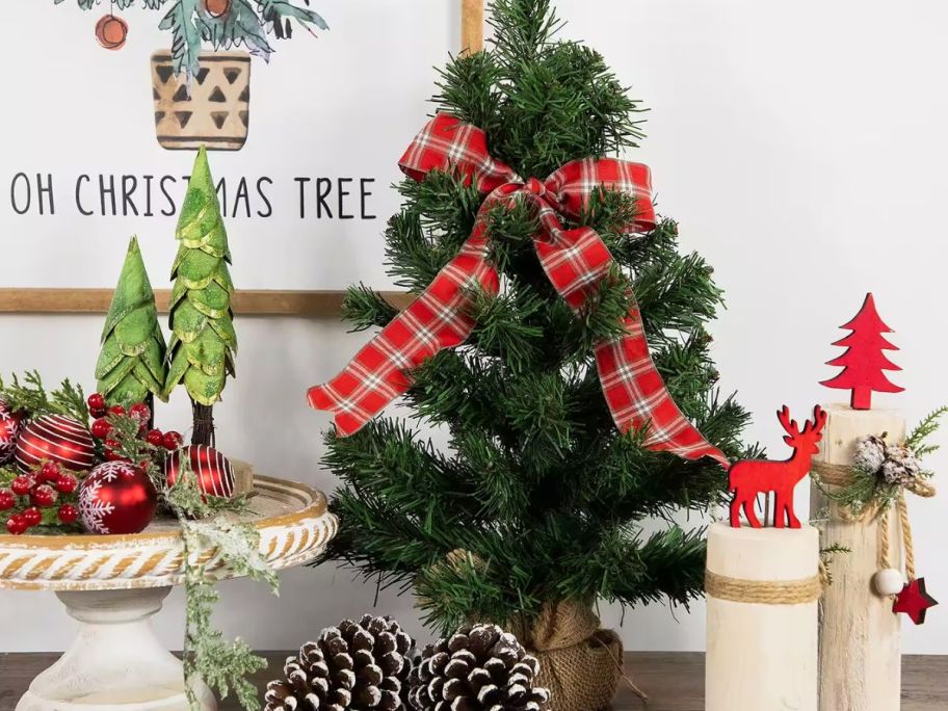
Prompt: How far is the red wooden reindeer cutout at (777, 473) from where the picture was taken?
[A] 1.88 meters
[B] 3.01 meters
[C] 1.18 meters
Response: C

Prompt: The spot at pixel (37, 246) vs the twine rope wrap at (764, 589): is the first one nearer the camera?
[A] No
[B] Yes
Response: A

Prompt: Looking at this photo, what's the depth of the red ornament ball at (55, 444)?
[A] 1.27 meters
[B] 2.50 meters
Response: A

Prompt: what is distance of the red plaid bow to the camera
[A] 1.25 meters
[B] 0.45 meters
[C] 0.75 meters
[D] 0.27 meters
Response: A

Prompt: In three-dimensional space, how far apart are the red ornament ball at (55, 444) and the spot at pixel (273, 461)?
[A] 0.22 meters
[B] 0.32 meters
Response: B

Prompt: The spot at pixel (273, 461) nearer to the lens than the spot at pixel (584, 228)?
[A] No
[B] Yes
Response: A

